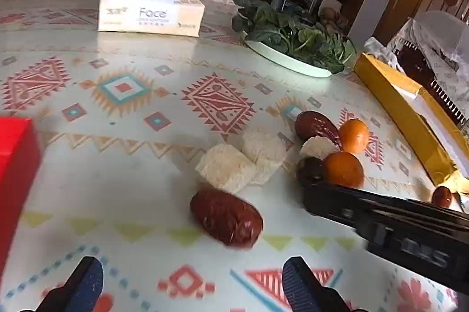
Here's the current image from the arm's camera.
1. Reading the image from its top edge downward, does the dark wrinkled fruit seen at (228,218) come after the orange seen at (343,169)?
yes
2. Splitting the image with a vertical line between the orange seen at (343,169) and the dark wrinkled fruit seen at (228,218), is the dark wrinkled fruit seen at (228,218) in the left or right part?
left
3. With x set to the dark wrinkled fruit seen at (228,218)'s center column, would img[:, x:] contain the orange seen at (343,169)'s center?
yes
